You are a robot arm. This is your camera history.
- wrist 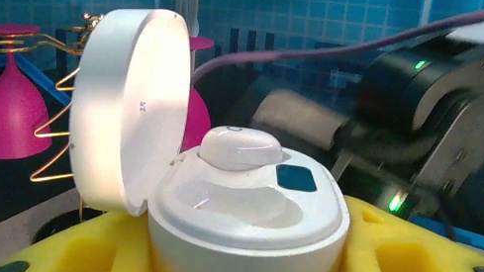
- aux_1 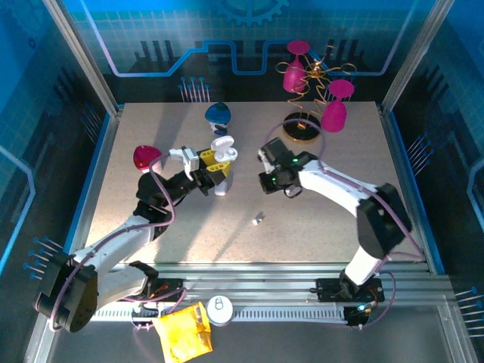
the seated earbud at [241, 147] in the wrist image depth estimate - 7.9 cm
